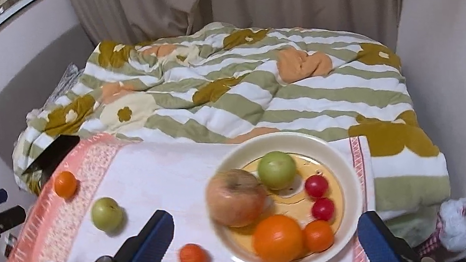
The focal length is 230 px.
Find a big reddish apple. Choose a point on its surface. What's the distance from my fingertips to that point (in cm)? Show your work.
Where the fingertips would meet: at (265, 213), depth ≈ 12.9 cm
Big reddish apple: at (236, 202), depth ≈ 23.4 cm
Forward = object depth - fingertip depth = 23.4 - 12.9 = 10.5 cm
Right of the fingertips ≈ -3.0 cm
Down from the fingertips ≈ 1.8 cm
Straight-line distance = √(forward² + right² + down²) = √(10.5² + (-3.0)² + 1.8²) = 11.1 cm
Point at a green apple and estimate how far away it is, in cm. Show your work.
Location: (277, 169)
Opposite edges: (271, 152), (284, 192)
Span in pixels = √((284 - 271)² + (192 - 152)²) = 42 px
Actual span ≈ 5.5 cm
Depth = focal length · actual span / span in pixels = 230 · 5.5 / 42 = 30.1 cm
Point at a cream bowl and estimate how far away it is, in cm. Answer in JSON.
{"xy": [352, 183], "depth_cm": 27.2}
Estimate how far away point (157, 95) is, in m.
0.78
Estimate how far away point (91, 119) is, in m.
0.80
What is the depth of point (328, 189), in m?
0.30
